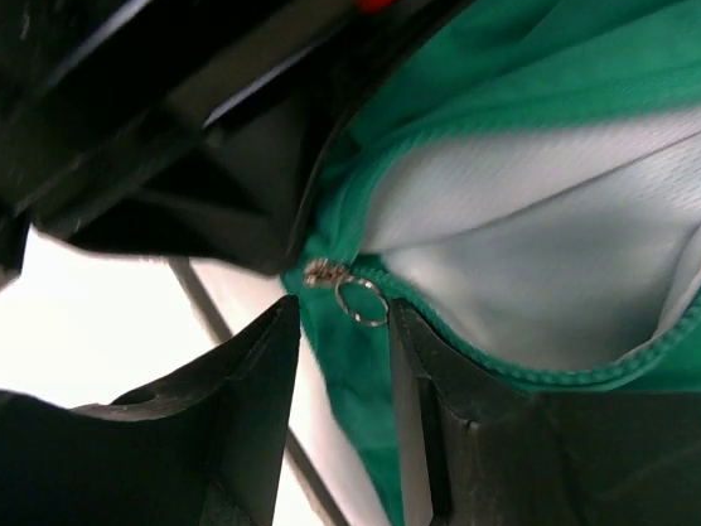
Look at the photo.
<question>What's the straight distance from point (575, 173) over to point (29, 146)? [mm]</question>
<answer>About 121 mm apart.</answer>
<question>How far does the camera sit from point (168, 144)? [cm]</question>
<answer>Maybe 7.6 cm.</answer>
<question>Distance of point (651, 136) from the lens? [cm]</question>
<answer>Around 12.2 cm.</answer>
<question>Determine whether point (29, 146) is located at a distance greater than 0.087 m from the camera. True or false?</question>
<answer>False.</answer>
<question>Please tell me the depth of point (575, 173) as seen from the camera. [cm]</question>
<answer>Depth: 12.9 cm.</answer>
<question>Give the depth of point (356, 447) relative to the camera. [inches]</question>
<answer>The camera is 7.1 in from point (356, 447).</answer>
